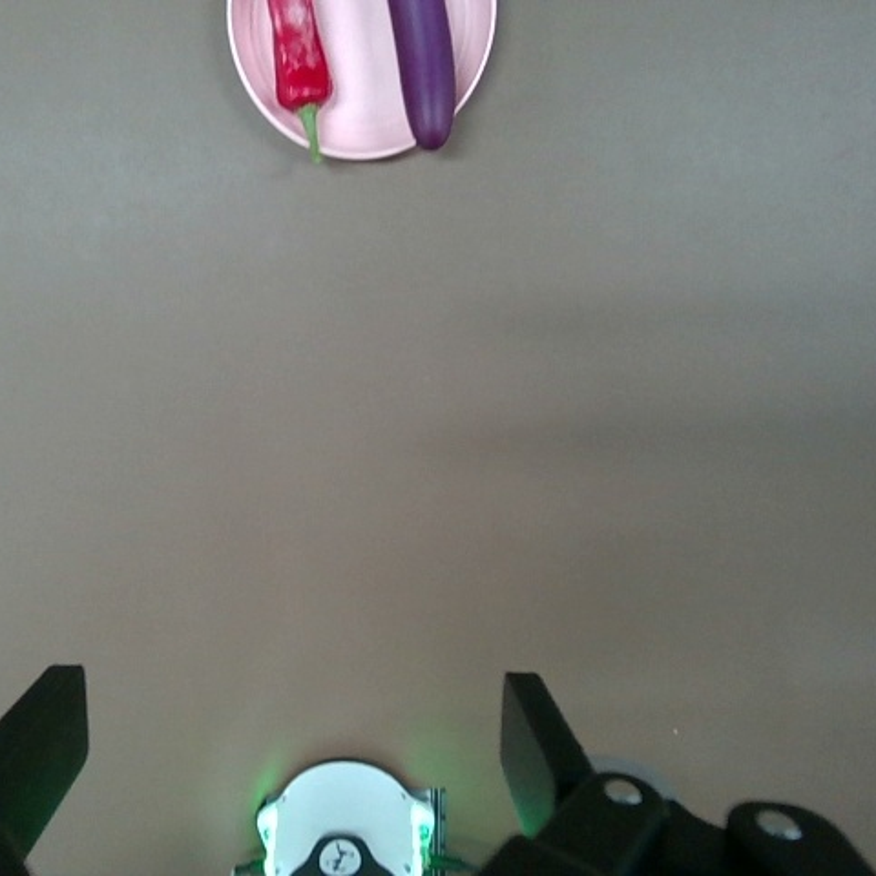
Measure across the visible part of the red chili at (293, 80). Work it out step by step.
Actual span ~ 3.9 cm
Endpoints: (275, 82), (328, 77)
Apparent span = sqrt((328 - 275)**2 + (82 - 77)**2) = 53 px
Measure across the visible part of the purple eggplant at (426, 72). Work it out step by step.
Actual span ~ 3.9 cm
Endpoints: (399, 76), (454, 68)
Apparent span = sqrt((454 - 399)**2 + (76 - 68)**2) = 56 px
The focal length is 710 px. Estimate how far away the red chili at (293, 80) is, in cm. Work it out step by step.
Distance from the camera = focal length * actual span / apparent span = 710 * 3.9 / 53 = 52.2 cm
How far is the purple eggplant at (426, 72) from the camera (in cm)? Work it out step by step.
Distance from the camera = focal length * actual span / apparent span = 710 * 3.9 / 56 = 49.4 cm
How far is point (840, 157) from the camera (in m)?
0.558
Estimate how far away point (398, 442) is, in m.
0.635
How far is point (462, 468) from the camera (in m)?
0.641
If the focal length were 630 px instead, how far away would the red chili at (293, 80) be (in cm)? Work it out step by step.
Distance from the camera = focal length * actual span / apparent span = 630 * 3.9 / 53 = 46.4 cm
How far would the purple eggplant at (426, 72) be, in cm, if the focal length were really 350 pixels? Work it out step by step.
Distance from the camera = focal length * actual span / apparent span = 350 * 3.9 / 56 = 24.4 cm
